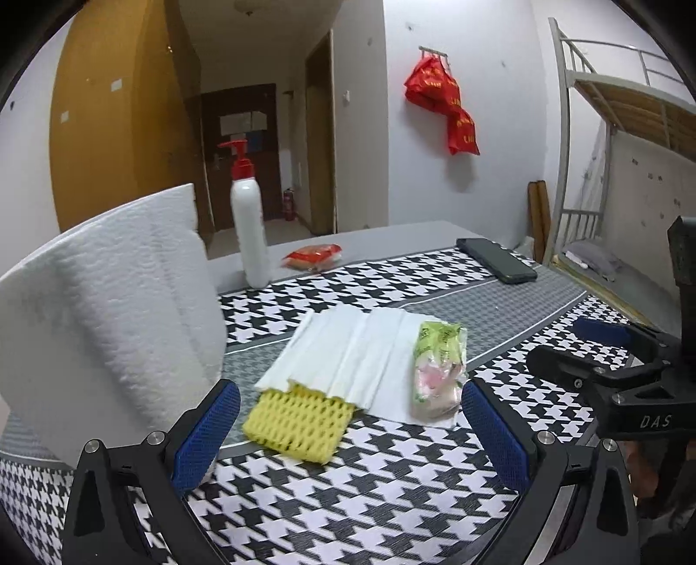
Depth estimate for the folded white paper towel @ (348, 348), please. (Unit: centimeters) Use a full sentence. The estimated depth of the folded white paper towel @ (348, 348) from the camera is 22.0 centimeters.
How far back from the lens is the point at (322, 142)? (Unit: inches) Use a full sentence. From the lens, the point at (322, 142) is about 93.0 inches away.
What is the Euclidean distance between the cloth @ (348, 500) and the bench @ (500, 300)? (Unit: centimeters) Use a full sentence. The direct distance between the cloth @ (348, 500) and the bench @ (500, 300) works out to 29.3 centimeters.
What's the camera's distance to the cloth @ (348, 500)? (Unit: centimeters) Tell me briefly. The cloth @ (348, 500) is at a depth of 12.8 centimeters.
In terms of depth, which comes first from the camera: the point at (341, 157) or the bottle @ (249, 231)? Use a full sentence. Comparing the point at (341, 157) and the bottle @ (249, 231), the smaller distance from the camera belongs to the bottle @ (249, 231).
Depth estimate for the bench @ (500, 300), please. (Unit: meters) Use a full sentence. From where the picture was taken, the bench @ (500, 300) is about 0.309 meters away.
